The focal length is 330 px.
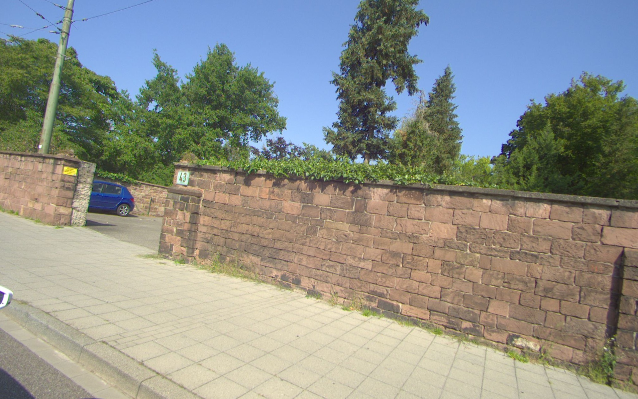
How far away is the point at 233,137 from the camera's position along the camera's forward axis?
114 feet

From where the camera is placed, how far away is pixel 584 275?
3.82 m

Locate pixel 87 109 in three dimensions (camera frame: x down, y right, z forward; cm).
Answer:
(-818, -2006, 2829)

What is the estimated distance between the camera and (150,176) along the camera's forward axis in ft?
99.9

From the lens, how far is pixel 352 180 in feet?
17.3

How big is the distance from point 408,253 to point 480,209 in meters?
1.13

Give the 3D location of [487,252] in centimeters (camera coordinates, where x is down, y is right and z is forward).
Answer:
(56, 221, 433)

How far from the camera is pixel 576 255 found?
12.7 feet

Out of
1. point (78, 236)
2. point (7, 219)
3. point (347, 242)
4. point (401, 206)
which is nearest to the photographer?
point (401, 206)

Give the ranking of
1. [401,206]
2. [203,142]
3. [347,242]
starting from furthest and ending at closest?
[203,142]
[347,242]
[401,206]

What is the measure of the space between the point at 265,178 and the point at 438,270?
344 cm

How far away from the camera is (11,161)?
1104 cm

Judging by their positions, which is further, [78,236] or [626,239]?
[78,236]

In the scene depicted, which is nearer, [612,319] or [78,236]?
[612,319]

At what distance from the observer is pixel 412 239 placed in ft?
15.8

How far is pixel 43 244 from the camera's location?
22.8 ft

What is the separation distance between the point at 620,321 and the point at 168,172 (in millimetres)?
31713

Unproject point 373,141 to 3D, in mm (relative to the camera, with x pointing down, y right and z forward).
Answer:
(-2260, 1880, 11570)

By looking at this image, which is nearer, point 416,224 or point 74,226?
point 416,224

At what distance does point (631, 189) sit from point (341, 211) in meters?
26.5

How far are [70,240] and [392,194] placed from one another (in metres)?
7.70

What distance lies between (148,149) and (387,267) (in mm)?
30327

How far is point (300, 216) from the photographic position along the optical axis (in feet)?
19.0
